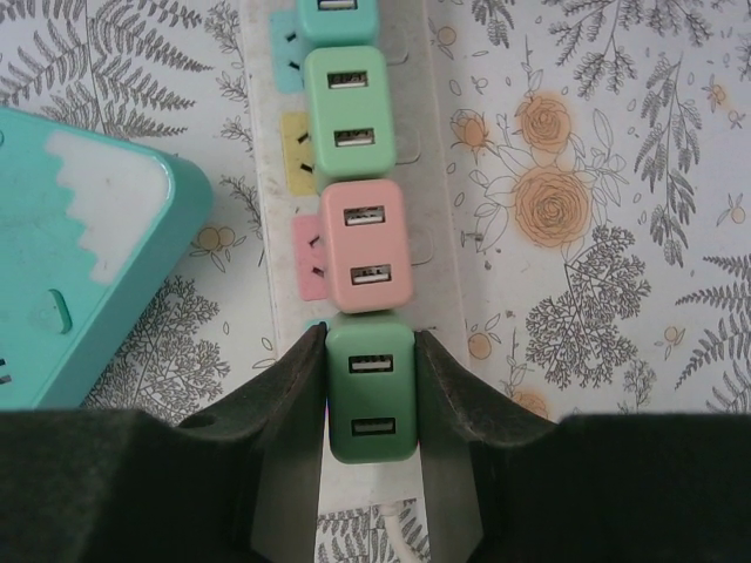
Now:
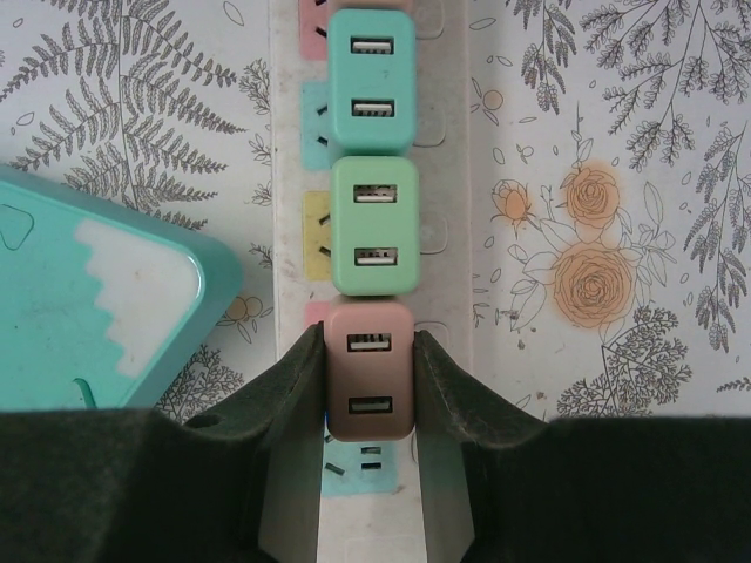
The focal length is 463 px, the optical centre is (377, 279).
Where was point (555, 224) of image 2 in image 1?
[512, 150]
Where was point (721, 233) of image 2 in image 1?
[667, 155]
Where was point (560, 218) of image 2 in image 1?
[516, 144]
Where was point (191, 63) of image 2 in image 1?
[157, 6]
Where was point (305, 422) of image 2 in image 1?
on the gripper
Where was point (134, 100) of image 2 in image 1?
[102, 41]
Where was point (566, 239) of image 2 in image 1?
[523, 164]
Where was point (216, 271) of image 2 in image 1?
[186, 179]
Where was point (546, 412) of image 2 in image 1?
[515, 330]
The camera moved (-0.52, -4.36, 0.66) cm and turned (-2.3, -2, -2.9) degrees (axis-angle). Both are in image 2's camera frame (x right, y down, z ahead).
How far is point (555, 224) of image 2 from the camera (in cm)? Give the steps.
Same point in image 1: (512, 150)
Lens distortion: small
With the camera's turn undone = (512, 150) rotated by (2.3, 2, 2.9) degrees = (538, 136)
Disparity in y = 136 − 224 = -88 px
Pixels from centre = 136 − 279 = -143 px
Depth = (focal length × move down − pixels from centre × move ahead) ÷ disparity = (463 × (-4.36) − (-143) × 0.66) ÷ (-88) = (-2018.68 − (-94.38)) ÷ (-88) = -1924.3 ÷ (-88) = 21.9 cm
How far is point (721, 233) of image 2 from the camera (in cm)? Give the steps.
Same point in image 1: (667, 155)
Lens distortion: small
With the camera's turn undone = (667, 155) rotated by (2.3, 2, 2.9) degrees = (700, 148)
Disparity in y = 148 − 233 = -85 px
Pixels from centre = 148 − 279 = -131 px
Depth = (focal length × move down − pixels from centre × move ahead) ÷ disparity = (463 × (-4.36) − (-131) × 0.66) ÷ (-85) = (-2018.68 − (-86.46)) ÷ (-85) = -1932.22 ÷ (-85) = 22.7 cm
